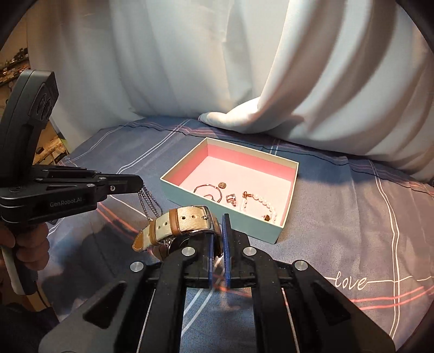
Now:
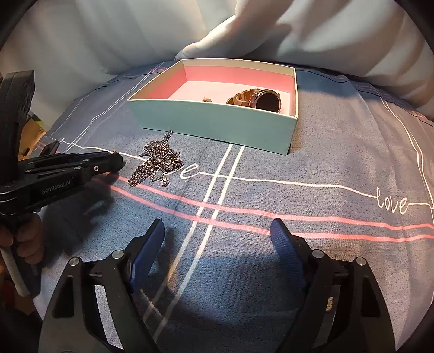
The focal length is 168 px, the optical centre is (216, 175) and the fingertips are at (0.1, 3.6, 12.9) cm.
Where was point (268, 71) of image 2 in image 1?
[276, 162]
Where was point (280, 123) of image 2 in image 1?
[271, 228]
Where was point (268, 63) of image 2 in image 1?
[276, 156]
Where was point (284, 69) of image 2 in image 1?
[290, 163]
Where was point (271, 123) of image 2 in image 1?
[264, 227]
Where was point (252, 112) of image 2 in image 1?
[251, 218]
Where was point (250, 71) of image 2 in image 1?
[261, 160]
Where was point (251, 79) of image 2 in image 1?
[260, 167]
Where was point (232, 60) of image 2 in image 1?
[246, 148]
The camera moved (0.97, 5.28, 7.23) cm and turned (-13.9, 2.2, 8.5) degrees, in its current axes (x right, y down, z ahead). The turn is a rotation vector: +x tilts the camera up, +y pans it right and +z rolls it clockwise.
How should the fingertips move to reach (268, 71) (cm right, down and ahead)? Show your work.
In image 1: (276, 162)
Lens distortion: too large to triangulate
Depth ≈ 21.6 cm
Right of the camera ≈ 8.2 cm
Down from the camera ≈ -16.3 cm
Offset = (right, down, depth) - fingertips = (8.2, -16.3, 21.6) - (0.1, 3.6, 12.9) = (8.1, -19.9, 8.7) cm
Between the fingers? no
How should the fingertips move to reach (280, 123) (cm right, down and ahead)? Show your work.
In image 1: (271, 228)
Lens distortion: too large to triangulate
Depth ≈ 13.3 cm
Right of the camera ≈ 5.6 cm
Down from the camera ≈ -4.5 cm
Offset = (right, down, depth) - fingertips = (5.6, -4.5, 13.3) - (0.1, 3.6, 12.9) = (5.5, -8.1, 0.4) cm
Between the fingers? no
